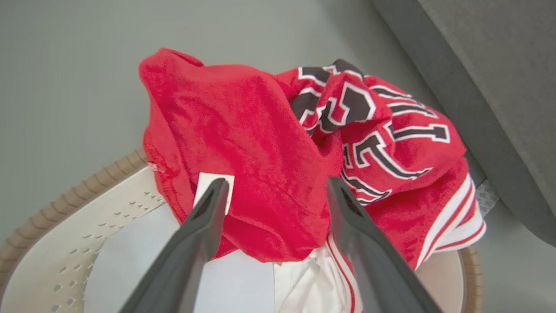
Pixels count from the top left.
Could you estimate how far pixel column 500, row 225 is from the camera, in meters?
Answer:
About 0.394 meters from the camera.
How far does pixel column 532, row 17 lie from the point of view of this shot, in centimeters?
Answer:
It's 21.2 centimeters away.
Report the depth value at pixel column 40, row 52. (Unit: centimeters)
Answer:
29.4 centimeters, roughly.
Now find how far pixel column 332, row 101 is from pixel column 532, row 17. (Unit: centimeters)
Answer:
It comes to 23.2 centimeters.
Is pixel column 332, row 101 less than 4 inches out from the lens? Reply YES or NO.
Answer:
NO
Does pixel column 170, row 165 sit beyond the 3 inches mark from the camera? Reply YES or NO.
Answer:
YES
